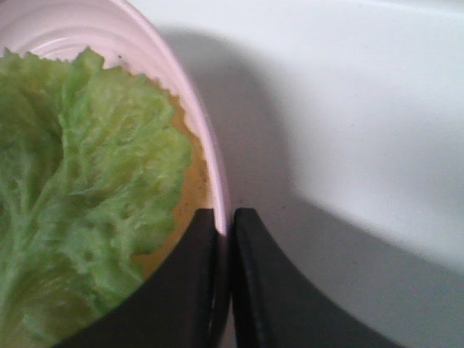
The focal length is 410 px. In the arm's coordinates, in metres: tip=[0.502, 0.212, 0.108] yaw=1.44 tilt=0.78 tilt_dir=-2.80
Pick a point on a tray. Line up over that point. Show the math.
Tray: pixel (339, 75)
Going straight down, the gripper lands at: (272, 247)
Offset right in the picture ≈ 0.030 m
Offset up in the picture ≈ 0.071 m
Picture right, in the arm's axes = (cos(yaw), sin(yaw)) = (cos(1.44), sin(1.44)) = (0.130, 0.991)
Picture up, in the arm's axes = (-sin(yaw), cos(yaw)) = (-0.991, 0.130)
Move = offset right * picture right + offset up * picture up = 0.030 * (0.130, 0.991) + 0.071 * (-0.991, 0.130) = (-0.066, 0.039) m
Target = tip + move = (0.502, 0.212) + (-0.066, 0.039) = (0.436, 0.251) m
Length of the move = sqrt((-0.066)^2 + 0.039^2) = 0.077 m
Lined up already (within 0.02 m)? 0.077 >= 0.02, so no
